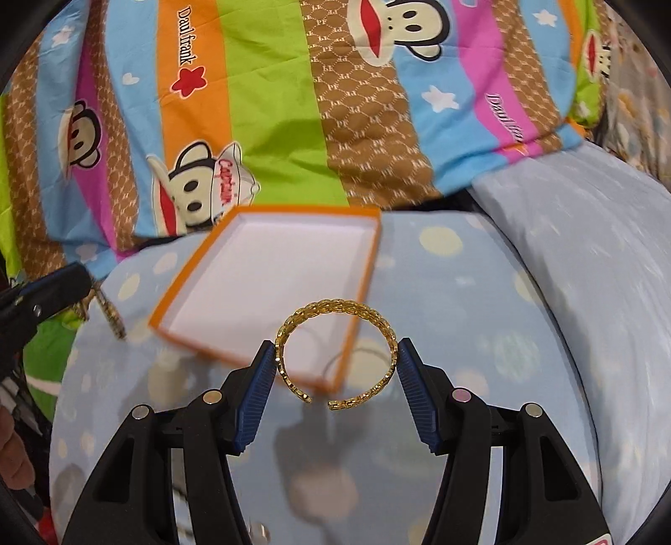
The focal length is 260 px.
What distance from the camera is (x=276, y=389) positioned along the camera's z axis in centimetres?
19.5

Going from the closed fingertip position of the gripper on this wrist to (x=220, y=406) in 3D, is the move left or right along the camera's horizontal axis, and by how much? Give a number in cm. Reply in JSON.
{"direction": "left", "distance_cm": 3.9}

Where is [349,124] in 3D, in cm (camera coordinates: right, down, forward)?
(1.8, -23.9, 34.2)

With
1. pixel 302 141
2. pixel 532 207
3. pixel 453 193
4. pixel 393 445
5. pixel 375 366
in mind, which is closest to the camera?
pixel 393 445

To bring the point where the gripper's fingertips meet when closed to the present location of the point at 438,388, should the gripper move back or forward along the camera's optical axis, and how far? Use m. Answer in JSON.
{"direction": "back", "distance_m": 0.048}

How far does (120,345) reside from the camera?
0.241 metres

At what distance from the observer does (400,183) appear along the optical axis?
0.339 metres

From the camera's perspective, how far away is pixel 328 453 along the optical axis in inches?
6.23

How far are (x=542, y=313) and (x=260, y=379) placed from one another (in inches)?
10.15

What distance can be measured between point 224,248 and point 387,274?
214 mm

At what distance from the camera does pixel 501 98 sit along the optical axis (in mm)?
326

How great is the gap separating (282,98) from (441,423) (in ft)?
1.434

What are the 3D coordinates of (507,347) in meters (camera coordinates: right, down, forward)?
(0.149, 0.057, 0.188)

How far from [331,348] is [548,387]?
200 millimetres

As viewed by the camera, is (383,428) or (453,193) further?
(453,193)

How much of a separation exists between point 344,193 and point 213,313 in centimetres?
25.6

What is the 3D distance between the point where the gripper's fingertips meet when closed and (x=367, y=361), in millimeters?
82

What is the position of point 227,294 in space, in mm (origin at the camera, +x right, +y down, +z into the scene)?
(-122, 13, 272)

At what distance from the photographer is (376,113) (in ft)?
1.094

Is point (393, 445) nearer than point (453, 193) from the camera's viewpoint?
Yes

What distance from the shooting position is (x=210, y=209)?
0.379 metres

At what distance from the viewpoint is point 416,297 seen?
0.238 metres

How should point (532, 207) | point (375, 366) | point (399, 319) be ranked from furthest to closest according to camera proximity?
point (532, 207)
point (399, 319)
point (375, 366)

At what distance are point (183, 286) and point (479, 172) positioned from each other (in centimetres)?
41.5

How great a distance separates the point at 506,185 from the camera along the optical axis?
0.931ft

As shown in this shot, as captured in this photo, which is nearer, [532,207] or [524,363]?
[524,363]

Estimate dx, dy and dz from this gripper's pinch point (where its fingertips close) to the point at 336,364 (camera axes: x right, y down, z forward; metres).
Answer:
(-0.001, 0.030, 0.076)
